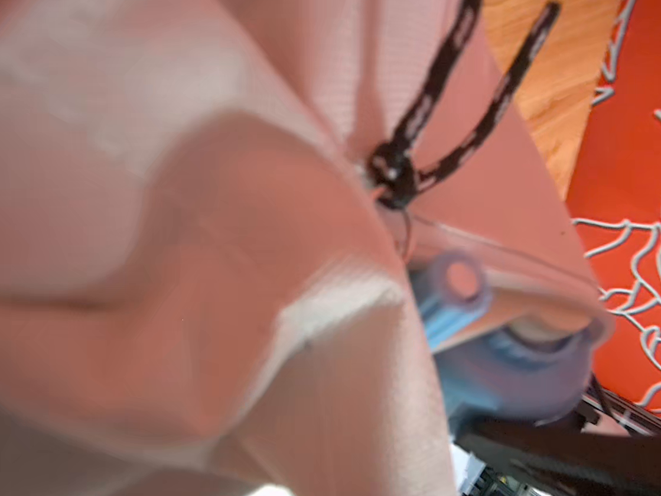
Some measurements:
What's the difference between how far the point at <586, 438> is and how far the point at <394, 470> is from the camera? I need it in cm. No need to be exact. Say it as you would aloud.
four centimetres
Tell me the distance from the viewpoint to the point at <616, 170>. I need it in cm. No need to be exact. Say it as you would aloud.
fifty-five centimetres
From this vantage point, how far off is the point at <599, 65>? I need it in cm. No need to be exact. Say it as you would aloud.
forty-four centimetres
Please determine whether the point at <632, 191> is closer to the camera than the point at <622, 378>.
yep
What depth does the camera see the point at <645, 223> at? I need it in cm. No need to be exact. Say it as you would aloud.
fifty-five centimetres
